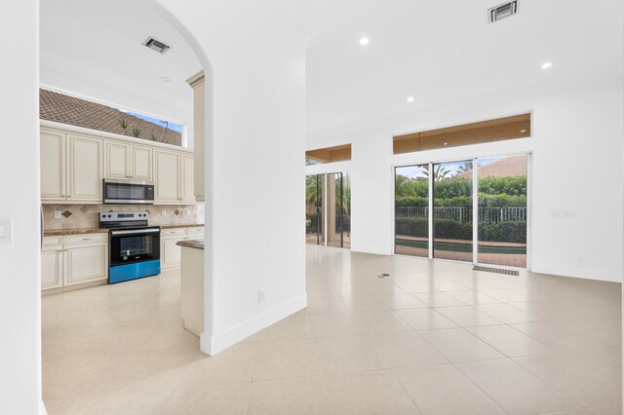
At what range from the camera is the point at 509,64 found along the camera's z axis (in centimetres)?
418

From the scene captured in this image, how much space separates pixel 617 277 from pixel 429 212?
3140mm

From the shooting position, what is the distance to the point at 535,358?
2148 millimetres

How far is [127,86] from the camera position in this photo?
472 cm

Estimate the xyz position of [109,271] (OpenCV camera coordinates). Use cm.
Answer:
(-329, 104, 425)

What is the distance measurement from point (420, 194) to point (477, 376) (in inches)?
199

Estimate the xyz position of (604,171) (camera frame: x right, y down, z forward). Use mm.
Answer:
(4946, -601, 4418)

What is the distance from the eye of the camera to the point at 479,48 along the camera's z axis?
3.75 meters

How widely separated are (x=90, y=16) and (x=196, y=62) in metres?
1.27

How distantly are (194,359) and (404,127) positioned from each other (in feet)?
20.9

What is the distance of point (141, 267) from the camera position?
4.60 metres

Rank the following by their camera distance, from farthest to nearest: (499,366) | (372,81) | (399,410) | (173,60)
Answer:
(372,81), (173,60), (499,366), (399,410)

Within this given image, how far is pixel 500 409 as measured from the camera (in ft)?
5.30

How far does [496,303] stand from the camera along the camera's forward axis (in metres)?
3.41

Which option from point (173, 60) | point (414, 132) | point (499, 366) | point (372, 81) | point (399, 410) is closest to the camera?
point (399, 410)

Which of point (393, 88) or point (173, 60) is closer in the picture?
point (173, 60)

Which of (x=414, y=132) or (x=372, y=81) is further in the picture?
(x=414, y=132)

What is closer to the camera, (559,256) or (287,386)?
(287,386)

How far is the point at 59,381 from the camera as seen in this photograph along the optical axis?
1.89m

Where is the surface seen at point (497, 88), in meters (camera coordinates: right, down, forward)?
(3.56, -2.29, 5.01)

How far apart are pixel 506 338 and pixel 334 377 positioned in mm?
1776

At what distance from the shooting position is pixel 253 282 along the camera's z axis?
8.54 ft

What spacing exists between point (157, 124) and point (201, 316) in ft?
15.3
